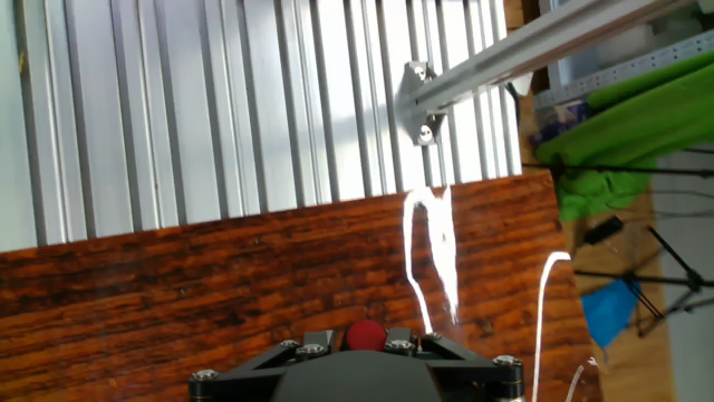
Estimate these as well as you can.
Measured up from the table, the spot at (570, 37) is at 25.1 centimetres.
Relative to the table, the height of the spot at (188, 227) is 0.0 centimetres.
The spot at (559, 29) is 24.1 centimetres above the table.
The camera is 52.6 centimetres above the table.
